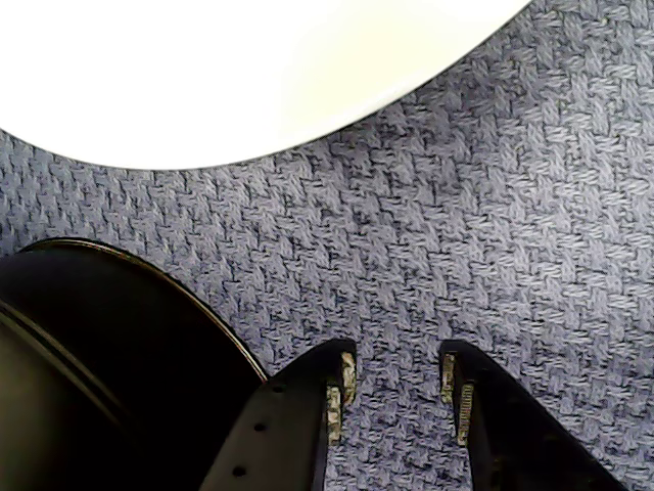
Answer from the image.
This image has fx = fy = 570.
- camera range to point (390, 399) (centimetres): 14.8
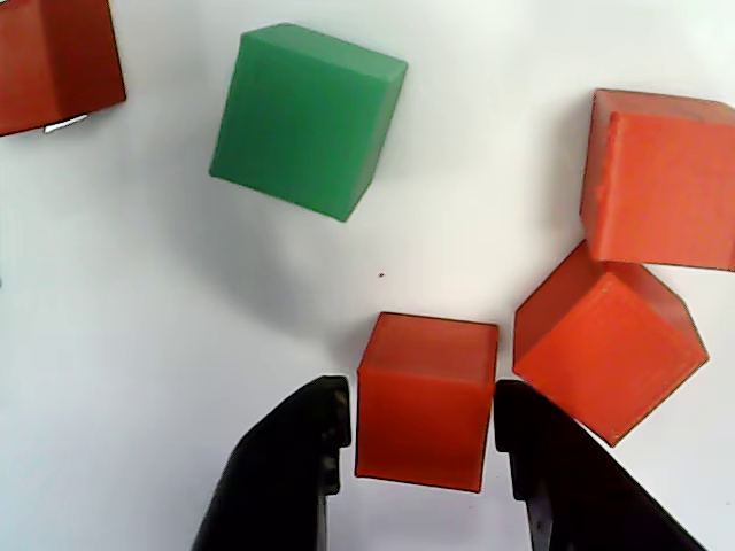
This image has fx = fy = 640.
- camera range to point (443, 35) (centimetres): 9.1
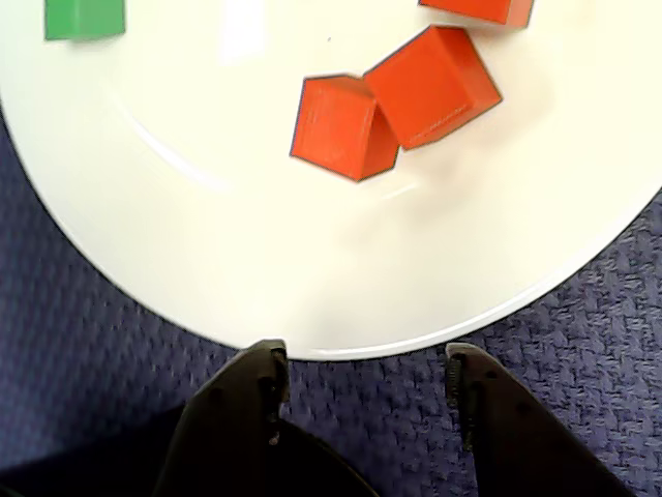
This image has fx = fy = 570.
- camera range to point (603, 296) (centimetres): 14.1
